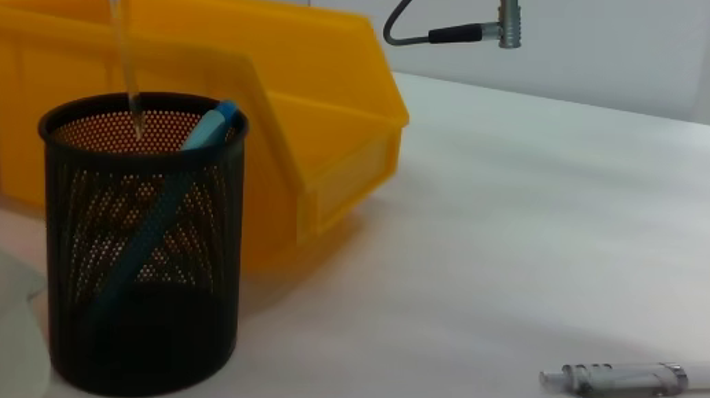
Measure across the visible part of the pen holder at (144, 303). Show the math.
Real span ≈ 7.5 cm
Opposite edges: (47, 244), (239, 244)
Apparent span = 239 − 47 = 192 px
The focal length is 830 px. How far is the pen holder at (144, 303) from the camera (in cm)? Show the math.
Distance from the camera = focal length × real span ÷ apparent span = 830 × 7.5 ÷ 192 = 32.4 cm
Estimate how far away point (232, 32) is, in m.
0.556
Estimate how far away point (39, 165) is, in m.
0.485
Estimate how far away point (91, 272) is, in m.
0.324
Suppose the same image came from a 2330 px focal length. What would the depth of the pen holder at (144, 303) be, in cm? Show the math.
Distance from the camera = focal length × real span ÷ apparent span = 2330 × 7.5 ÷ 192 = 91.0 cm
